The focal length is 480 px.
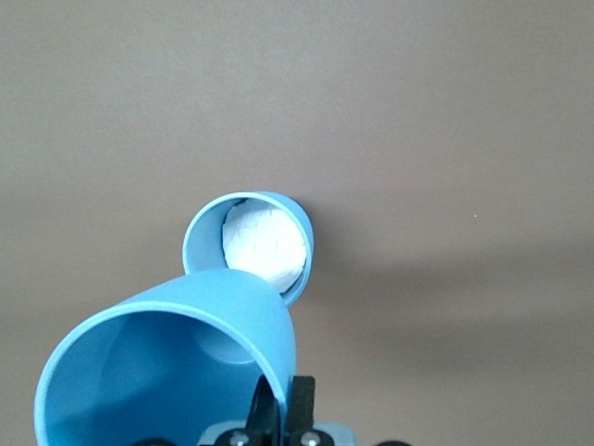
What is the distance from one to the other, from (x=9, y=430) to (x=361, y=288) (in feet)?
1.185

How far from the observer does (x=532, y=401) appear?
0.383 m

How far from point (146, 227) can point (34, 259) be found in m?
0.108

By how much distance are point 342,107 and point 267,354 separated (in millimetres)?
261

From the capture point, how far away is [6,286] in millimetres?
431

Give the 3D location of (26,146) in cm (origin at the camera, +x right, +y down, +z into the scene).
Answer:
(-22.7, -6.4, 40.9)

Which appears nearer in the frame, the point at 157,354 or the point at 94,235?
the point at 157,354

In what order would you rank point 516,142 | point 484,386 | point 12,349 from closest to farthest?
point 516,142, point 484,386, point 12,349

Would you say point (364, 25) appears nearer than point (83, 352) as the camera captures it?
No

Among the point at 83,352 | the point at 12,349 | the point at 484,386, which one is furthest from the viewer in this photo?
the point at 12,349

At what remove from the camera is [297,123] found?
37.6cm

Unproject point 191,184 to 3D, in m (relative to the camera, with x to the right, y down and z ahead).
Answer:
(-0.086, -0.031, 0.395)

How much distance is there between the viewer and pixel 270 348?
0.510ft

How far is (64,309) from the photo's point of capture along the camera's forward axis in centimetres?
42.7

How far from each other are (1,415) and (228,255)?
0.284 meters

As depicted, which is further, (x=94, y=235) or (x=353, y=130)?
(x=94, y=235)

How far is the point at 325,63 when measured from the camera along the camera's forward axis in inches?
14.44

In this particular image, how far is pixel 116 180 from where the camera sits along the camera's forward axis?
40.3cm

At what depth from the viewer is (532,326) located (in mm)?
374

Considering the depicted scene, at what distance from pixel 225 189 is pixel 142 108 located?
0.306ft

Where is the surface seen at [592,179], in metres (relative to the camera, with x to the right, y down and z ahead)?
(0.227, -0.034, 0.352)

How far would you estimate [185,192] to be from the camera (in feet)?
1.301

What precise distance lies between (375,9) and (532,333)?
28.5 centimetres
